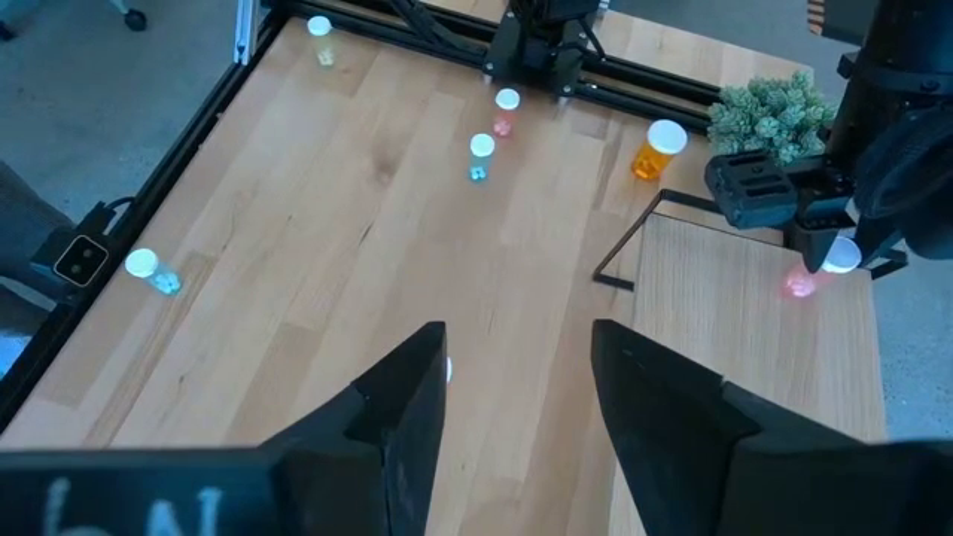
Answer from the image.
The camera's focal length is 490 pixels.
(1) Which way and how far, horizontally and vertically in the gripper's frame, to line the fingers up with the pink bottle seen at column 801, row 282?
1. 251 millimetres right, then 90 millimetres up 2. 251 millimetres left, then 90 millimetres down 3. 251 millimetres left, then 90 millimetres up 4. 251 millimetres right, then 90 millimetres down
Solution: 4.
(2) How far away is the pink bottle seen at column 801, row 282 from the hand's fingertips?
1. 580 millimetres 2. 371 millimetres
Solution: 2.
